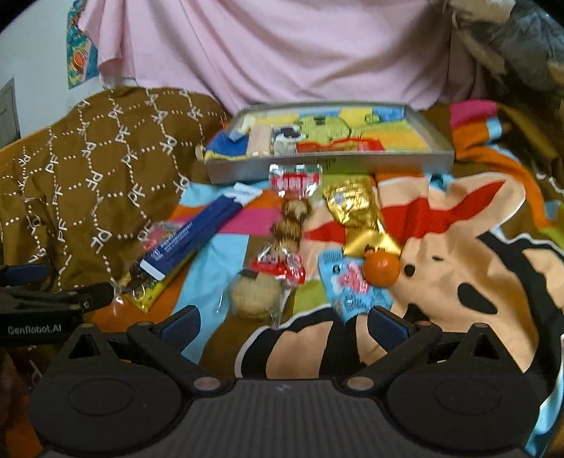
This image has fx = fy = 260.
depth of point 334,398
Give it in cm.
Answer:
About 5.0 centimeters
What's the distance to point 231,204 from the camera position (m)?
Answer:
About 0.309 meters
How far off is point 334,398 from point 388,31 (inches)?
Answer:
About 24.5 inches
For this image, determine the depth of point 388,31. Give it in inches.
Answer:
About 14.9 inches
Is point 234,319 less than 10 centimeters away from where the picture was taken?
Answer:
Nope
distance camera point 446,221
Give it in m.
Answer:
About 0.263 meters
